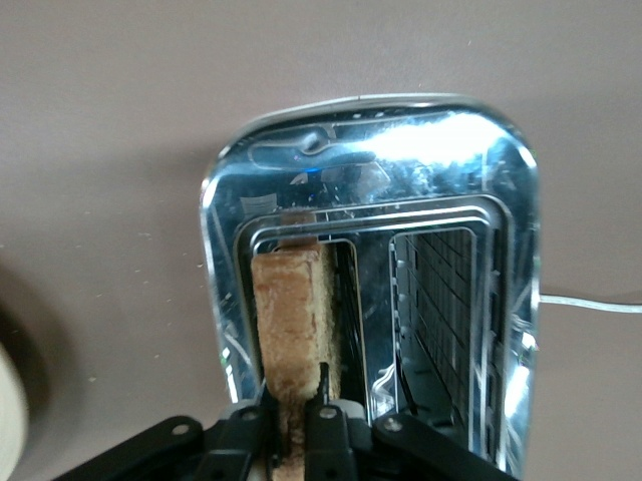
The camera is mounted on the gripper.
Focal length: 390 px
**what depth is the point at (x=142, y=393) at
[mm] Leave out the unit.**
399

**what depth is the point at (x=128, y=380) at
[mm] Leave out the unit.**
393

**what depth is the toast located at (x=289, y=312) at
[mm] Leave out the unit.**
128

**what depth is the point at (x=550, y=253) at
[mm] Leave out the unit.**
358

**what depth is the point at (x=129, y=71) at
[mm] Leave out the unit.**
309

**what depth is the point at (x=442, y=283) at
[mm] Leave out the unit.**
213

